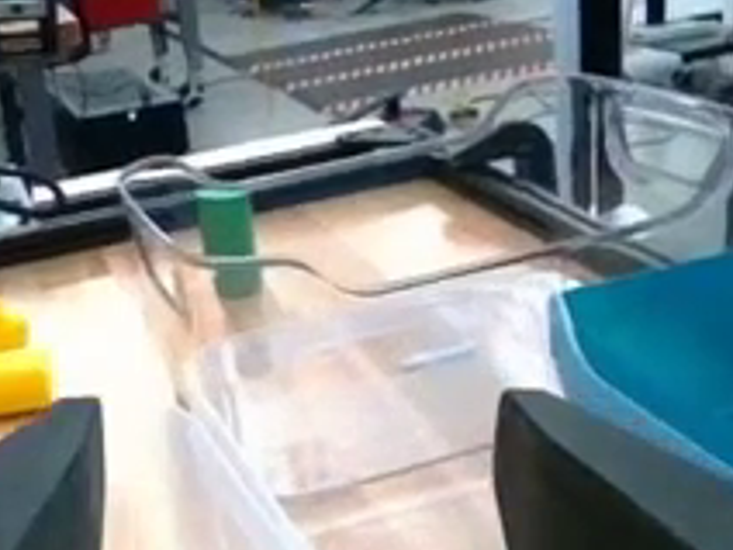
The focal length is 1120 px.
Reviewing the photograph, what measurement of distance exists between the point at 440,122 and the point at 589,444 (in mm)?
786

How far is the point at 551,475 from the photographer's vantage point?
0.315 feet

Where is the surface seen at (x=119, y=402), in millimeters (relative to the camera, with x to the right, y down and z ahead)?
(-117, 60, 517)

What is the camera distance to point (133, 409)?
51.1 cm

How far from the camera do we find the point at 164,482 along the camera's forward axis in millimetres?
437

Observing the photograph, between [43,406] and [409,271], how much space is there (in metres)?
0.232

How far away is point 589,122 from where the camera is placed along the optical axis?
63.3cm

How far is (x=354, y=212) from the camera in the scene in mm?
768

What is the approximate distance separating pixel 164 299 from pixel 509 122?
26.3 centimetres

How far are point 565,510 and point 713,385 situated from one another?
40.6 cm

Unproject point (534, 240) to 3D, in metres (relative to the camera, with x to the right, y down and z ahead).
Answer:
(0.094, -0.020, 0.676)

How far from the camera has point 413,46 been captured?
4.168 metres

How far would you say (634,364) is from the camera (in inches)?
18.21

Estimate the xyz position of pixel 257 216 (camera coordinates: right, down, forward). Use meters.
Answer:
(-0.078, -0.041, 0.776)

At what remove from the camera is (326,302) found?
0.606m

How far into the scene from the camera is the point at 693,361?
1.558 feet

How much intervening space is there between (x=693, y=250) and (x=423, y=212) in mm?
214
